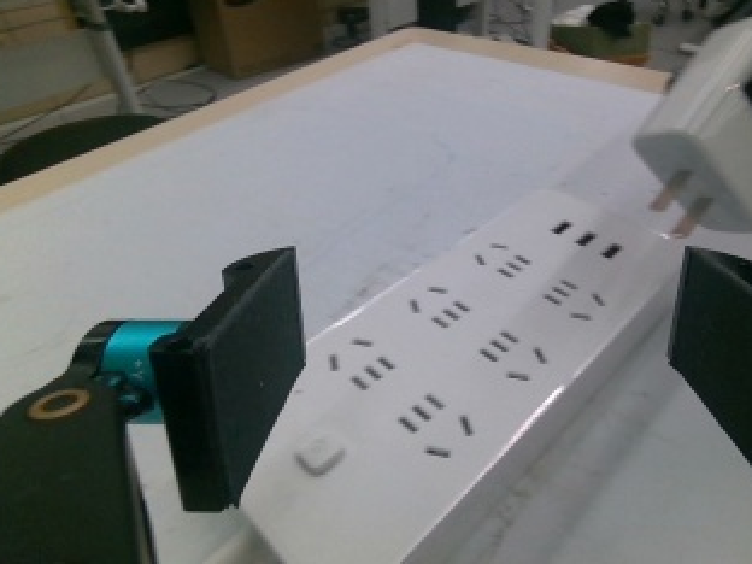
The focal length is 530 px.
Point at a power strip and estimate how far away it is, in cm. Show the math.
Location: (454, 374)
Edge pixels: (369, 305), (539, 455)
Size in pixels = sqrt((539 - 369)^2 + (455 - 305)^2) = 227 px
Physical size ≈ 8.9 cm
Distance from the camera = focal length * physical size / size in pixels = 530 * 8.9 / 227 = 20.8 cm
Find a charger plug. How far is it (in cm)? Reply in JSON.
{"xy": [726, 172], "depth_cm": 15.7}
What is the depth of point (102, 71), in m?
1.582
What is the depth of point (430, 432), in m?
0.173
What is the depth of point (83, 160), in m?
0.392
